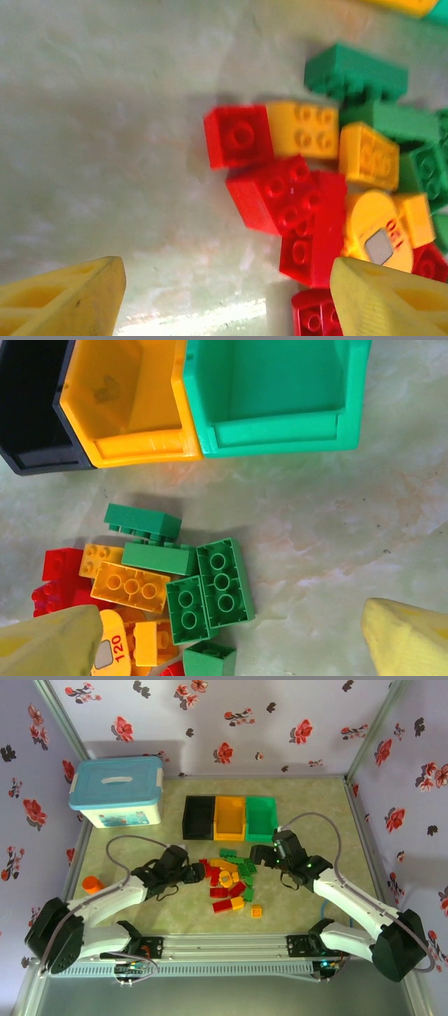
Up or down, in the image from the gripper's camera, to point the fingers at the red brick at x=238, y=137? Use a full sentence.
To point right at the red brick at x=238, y=137, the image-frame shift for the gripper is up.
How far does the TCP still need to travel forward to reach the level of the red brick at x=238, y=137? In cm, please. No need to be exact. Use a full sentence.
The remaining forward travel before the fingers are even with the red brick at x=238, y=137 is 7 cm.
